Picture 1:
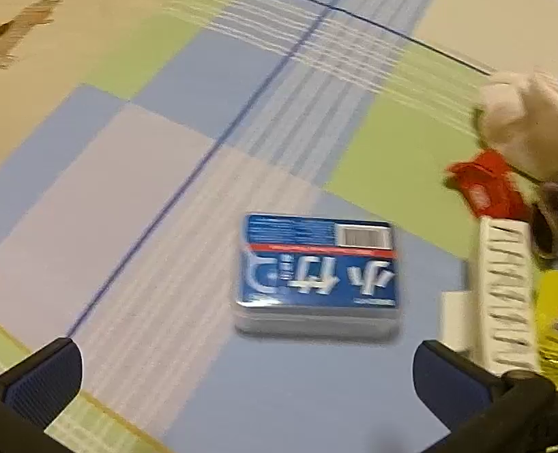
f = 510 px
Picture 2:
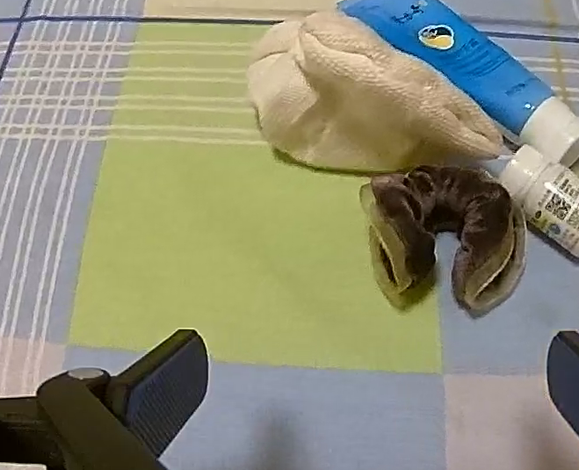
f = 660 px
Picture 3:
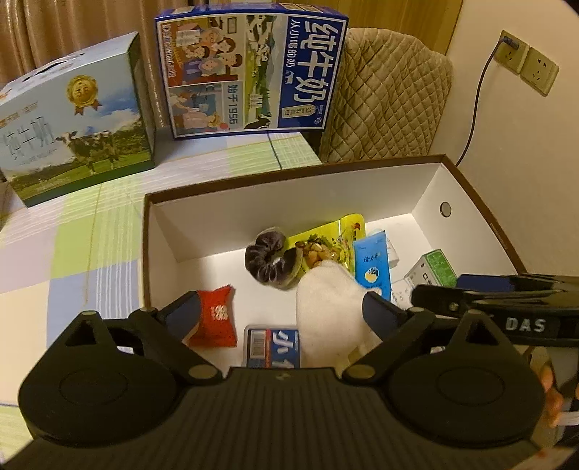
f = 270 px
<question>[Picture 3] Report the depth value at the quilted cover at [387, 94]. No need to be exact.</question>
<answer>roughly 20 inches</answer>
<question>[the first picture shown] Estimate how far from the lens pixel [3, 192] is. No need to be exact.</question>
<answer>roughly 12 inches</answer>
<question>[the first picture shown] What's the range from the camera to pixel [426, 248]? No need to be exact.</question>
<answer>roughly 11 inches</answer>
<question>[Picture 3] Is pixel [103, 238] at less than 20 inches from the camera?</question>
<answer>yep</answer>
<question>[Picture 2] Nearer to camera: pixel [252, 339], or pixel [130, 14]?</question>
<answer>pixel [252, 339]</answer>
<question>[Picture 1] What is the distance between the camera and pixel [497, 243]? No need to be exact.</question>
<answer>roughly 9 inches</answer>
